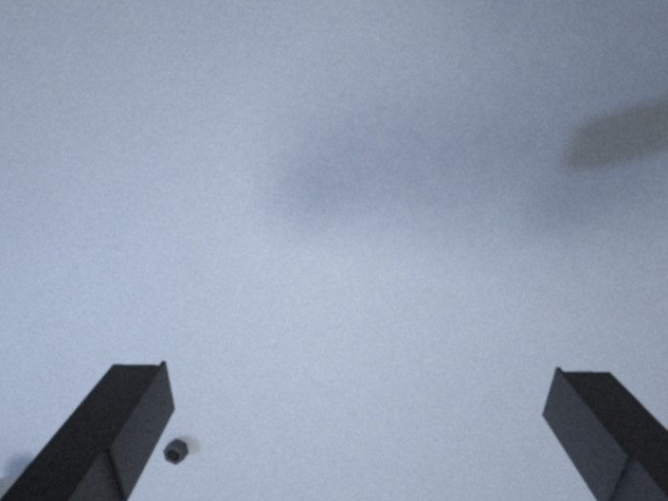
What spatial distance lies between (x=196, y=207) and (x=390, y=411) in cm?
16.0

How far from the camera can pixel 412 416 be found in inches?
8.66

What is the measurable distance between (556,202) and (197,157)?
0.597ft

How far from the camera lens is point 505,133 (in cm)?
17.8

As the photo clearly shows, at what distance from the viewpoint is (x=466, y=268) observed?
0.20m

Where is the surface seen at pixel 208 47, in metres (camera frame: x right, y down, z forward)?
(-0.062, -0.100, 0.186)

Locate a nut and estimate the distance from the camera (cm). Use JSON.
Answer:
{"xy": [173, 454], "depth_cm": 24.6}

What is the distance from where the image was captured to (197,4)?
0.599 feet

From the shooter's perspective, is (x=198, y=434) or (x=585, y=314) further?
(x=198, y=434)

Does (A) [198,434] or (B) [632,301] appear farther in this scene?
(A) [198,434]

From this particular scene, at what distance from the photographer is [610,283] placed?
18.8 cm

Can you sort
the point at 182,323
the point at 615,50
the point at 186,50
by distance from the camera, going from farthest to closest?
the point at 182,323
the point at 186,50
the point at 615,50

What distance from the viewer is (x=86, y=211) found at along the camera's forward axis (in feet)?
0.71

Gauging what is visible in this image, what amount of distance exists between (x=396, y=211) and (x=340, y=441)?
144 mm

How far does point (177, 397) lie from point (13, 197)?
153mm

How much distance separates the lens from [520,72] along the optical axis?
0.17 metres

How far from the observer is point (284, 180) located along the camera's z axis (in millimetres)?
197

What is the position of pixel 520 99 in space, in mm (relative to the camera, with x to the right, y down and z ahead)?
(86, -70, 174)
